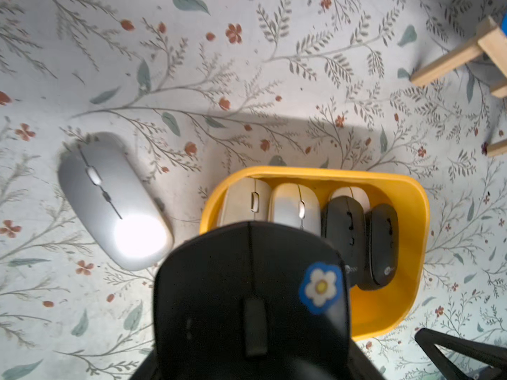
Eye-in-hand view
[request] Under 0.2 metres from my fingertips to the pale mice at pixel (x=246, y=198)? True or false?
[reply] True
[request] Give the straight-line distance between the yellow box at pixel (x=418, y=235) and the tool tip.
[reply] 0.244 metres
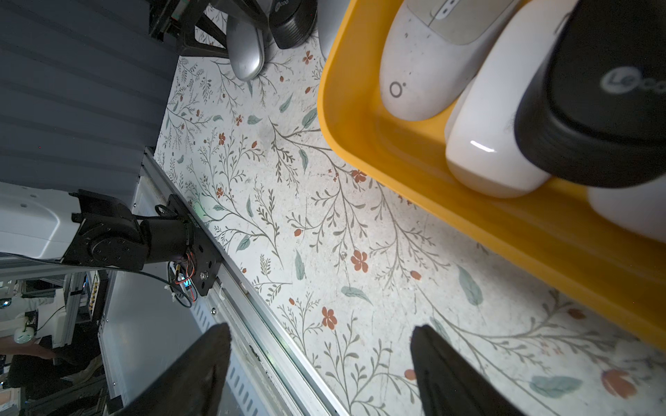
[request] Under 0.06 metres from my fingertips to the yellow storage box at pixel (x=396, y=158)? True or false?
[reply] False
